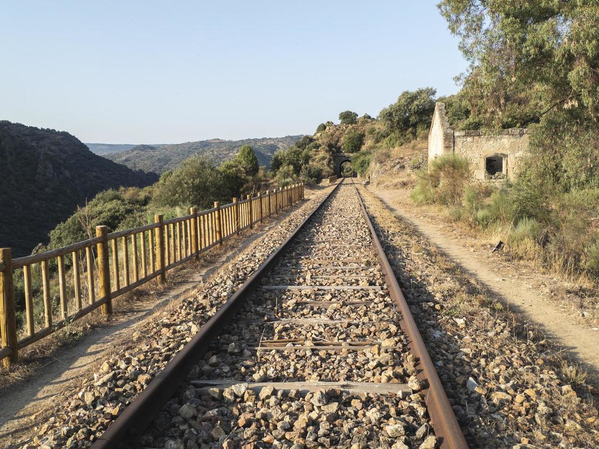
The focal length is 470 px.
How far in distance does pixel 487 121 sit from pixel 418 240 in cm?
698

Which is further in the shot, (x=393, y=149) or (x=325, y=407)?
(x=393, y=149)

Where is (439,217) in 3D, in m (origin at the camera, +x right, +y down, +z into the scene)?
(5.22, -0.25, 17.56)

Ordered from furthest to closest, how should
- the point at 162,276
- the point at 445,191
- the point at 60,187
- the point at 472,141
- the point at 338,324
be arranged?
the point at 60,187
the point at 472,141
the point at 445,191
the point at 162,276
the point at 338,324

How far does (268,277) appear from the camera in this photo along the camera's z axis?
7853mm

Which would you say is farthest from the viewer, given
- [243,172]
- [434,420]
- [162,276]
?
[243,172]

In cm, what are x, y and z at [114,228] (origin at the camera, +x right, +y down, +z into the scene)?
(-1152, 24, 2975)

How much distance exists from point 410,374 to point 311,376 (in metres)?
0.84

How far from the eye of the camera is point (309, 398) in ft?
11.7

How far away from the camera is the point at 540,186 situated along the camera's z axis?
1386 cm

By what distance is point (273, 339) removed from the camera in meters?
4.95

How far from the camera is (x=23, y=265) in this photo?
5.10 meters

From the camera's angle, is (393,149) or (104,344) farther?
(393,149)

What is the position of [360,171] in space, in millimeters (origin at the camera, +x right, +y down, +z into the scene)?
(9004, -7822, 69785)

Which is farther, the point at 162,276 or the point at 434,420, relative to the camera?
the point at 162,276

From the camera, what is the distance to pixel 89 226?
39.3 ft

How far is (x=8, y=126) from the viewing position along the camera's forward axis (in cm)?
6847

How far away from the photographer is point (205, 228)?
37.3 ft

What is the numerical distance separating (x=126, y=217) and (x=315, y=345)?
2691cm

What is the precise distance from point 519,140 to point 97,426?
2411cm

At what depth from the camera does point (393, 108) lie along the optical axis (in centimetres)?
6803

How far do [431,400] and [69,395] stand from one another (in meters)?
3.03

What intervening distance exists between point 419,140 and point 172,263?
5170 centimetres
